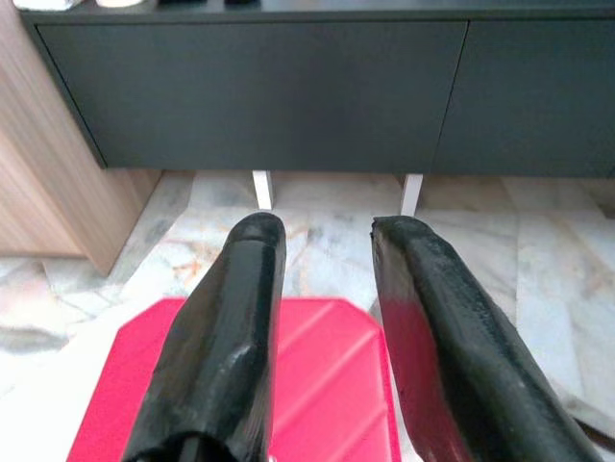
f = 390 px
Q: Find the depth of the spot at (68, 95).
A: 805 millimeters
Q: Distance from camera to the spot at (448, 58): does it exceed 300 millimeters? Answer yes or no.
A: yes
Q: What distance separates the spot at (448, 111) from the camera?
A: 760 millimeters
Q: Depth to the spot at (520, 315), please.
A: 868 millimeters
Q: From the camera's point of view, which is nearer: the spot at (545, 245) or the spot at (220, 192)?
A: the spot at (545, 245)
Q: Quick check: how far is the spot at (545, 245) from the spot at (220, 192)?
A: 926 millimeters
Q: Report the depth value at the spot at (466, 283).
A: 65 millimeters
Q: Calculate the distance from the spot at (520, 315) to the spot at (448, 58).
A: 581 millimeters
